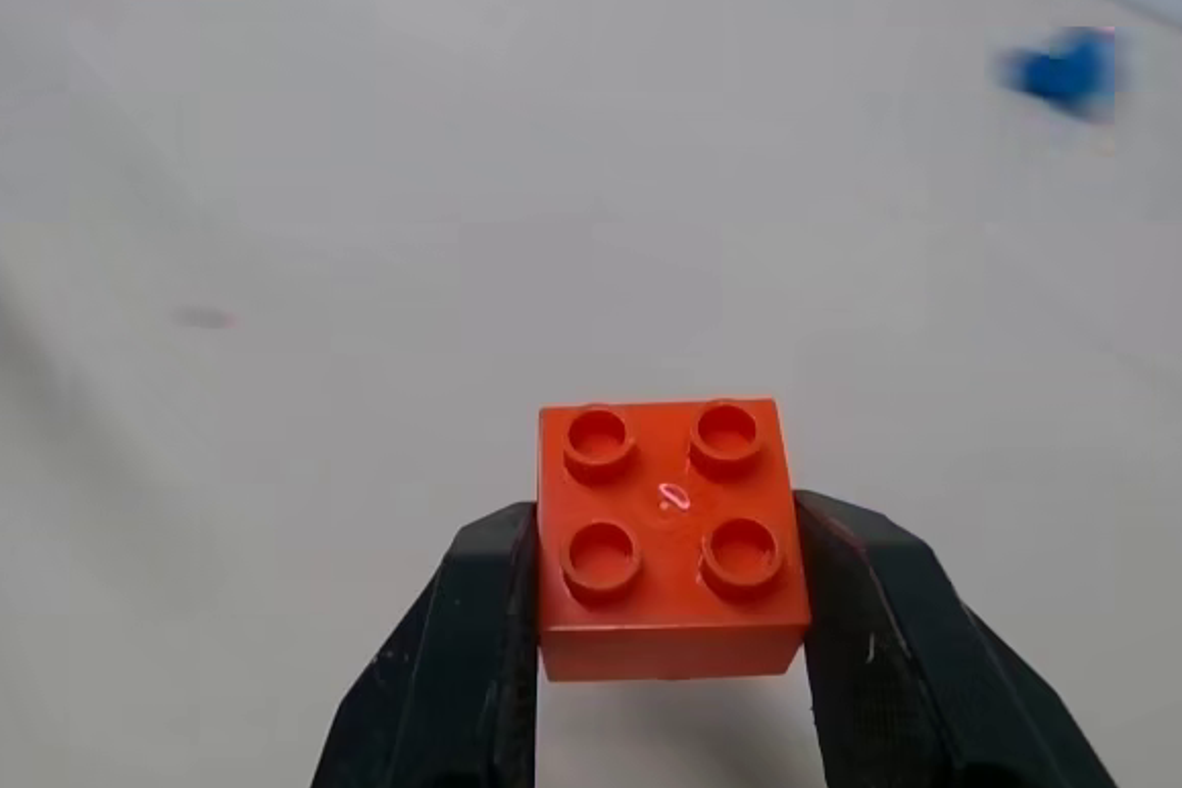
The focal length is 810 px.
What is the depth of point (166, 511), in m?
0.154
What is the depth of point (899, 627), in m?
0.067
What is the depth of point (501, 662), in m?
0.067
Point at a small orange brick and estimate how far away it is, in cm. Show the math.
Location: (668, 542)
Opposite edges: (667, 403), (677, 678)
Apparent size = √((677 - 667)² + (678 - 403)²) = 275 px
Real size ≈ 3.3 cm
Depth = focal length · real size / apparent size = 810 · 3.3 / 275 = 9.7 cm
